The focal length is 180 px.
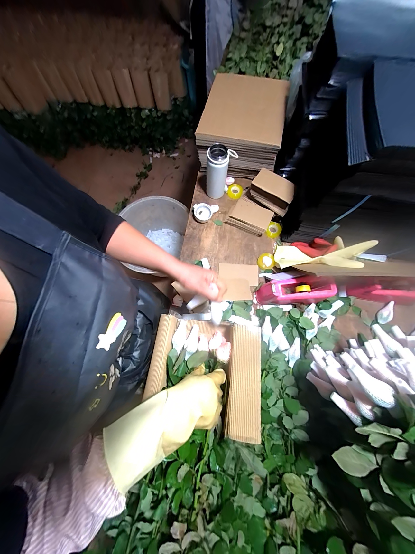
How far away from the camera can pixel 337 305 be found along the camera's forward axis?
1.909 feet

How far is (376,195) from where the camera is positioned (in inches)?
15.20

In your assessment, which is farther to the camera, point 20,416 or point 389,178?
point 389,178

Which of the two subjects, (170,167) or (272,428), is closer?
(272,428)

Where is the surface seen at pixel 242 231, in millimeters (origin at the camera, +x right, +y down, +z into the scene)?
(132, -172, 682)

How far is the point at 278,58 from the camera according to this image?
2.700 feet

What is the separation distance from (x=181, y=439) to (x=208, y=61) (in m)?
2.217

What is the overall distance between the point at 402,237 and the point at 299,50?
3.584 feet

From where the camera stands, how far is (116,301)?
0.825 ft

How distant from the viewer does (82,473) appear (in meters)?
0.237

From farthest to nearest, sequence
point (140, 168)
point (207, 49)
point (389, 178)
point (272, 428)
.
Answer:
point (140, 168) > point (207, 49) > point (272, 428) > point (389, 178)

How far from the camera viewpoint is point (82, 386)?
210 millimetres

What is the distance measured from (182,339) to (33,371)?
28.7 cm

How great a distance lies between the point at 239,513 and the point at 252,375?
0.377m

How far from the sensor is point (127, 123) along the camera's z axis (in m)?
1.692

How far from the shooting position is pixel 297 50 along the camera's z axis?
0.897m

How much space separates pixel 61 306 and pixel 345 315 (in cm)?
73.0

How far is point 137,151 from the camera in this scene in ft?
6.088

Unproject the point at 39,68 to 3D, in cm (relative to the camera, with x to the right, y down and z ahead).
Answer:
(-137.9, -171.2, 146.8)

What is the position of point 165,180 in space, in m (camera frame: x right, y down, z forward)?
(-0.429, -0.982, 1.826)

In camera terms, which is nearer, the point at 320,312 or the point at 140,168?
the point at 320,312

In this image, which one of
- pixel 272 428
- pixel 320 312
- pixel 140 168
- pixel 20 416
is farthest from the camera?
pixel 140 168

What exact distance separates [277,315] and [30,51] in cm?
256.1
